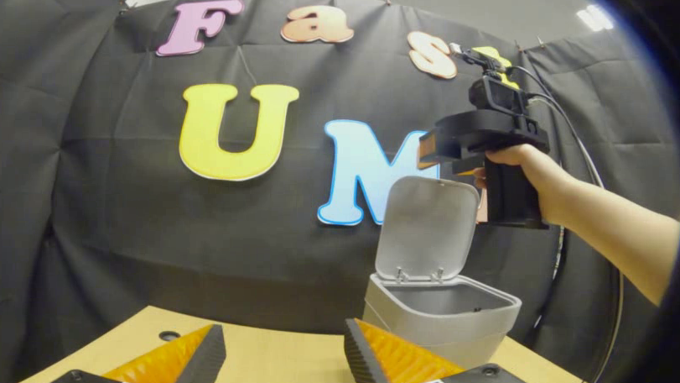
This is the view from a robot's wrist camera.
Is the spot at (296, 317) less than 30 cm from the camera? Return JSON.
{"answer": false}
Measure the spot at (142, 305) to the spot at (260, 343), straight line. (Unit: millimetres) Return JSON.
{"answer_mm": 468}
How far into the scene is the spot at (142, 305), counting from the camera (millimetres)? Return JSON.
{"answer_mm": 669}
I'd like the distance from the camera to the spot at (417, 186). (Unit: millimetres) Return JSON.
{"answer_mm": 563}
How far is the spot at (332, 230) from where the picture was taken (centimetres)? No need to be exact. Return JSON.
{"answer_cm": 78}
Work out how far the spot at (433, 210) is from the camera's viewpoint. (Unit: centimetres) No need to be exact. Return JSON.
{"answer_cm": 58}
